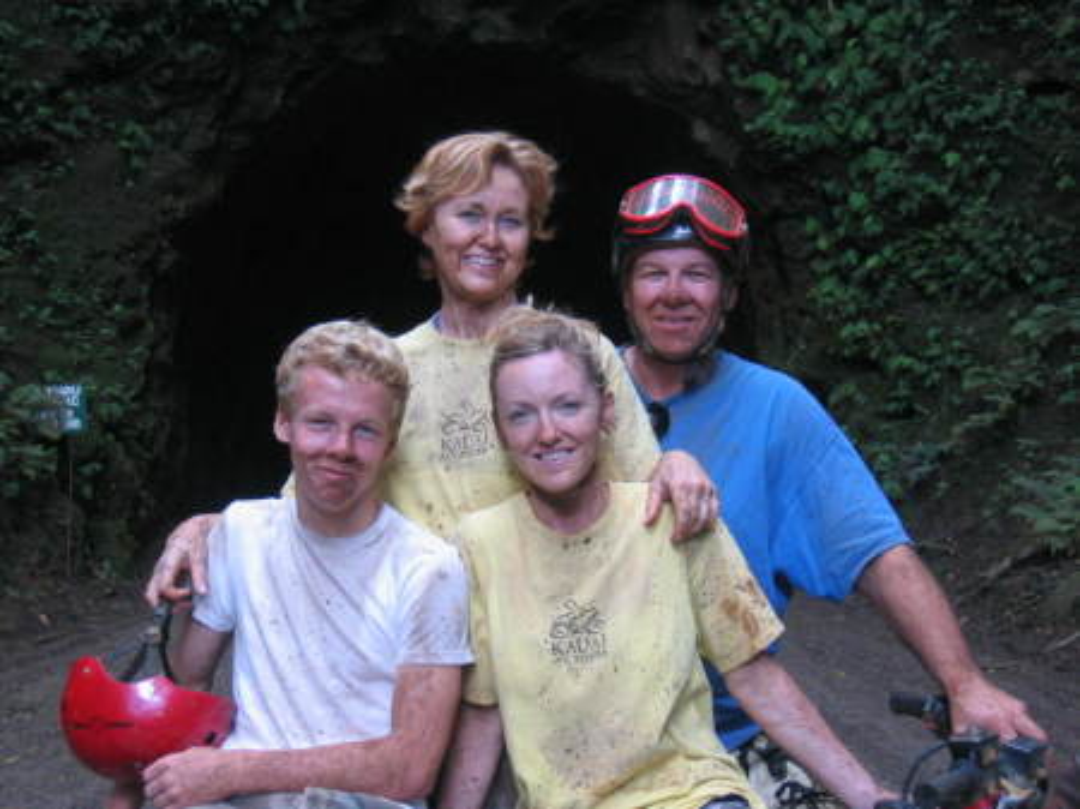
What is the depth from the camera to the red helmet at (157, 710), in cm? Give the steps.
Opposite edges: (63, 691), (226, 736)
Physical size across the line of sight ≈ 35.4 cm
Size in pixels = sqrt((226 - 63)^2 + (736 - 691)^2) = 169 px
Focal length ≈ 1210 px
Depth = focal length * physical size / size in pixels = 1210 * 35.4 / 169 = 253.5 cm
